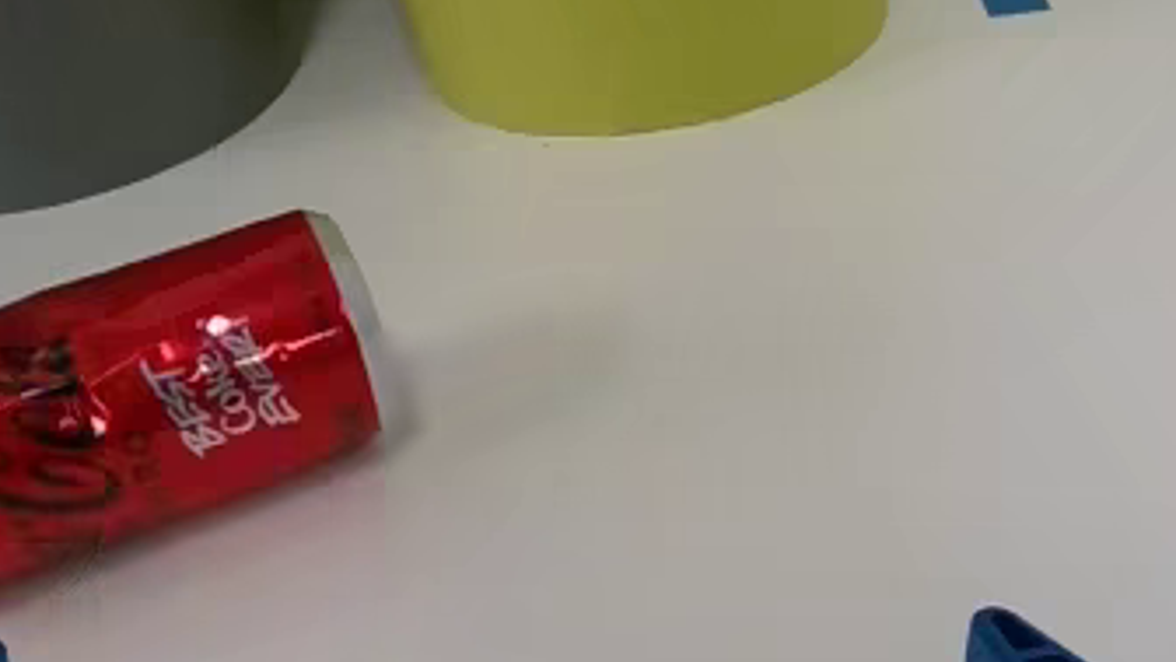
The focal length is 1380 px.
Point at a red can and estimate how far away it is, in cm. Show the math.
Location: (92, 415)
Opposite edges: (70, 286), (159, 523)
Apparent size = sqrt((159 - 70)^2 + (523 - 286)^2) = 253 px
True size ≈ 5.1 cm
Distance = focal length * true size / apparent size = 1380 * 5.1 / 253 = 27.8 cm
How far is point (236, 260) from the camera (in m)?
0.281
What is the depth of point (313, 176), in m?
0.427
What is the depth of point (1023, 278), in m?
0.311
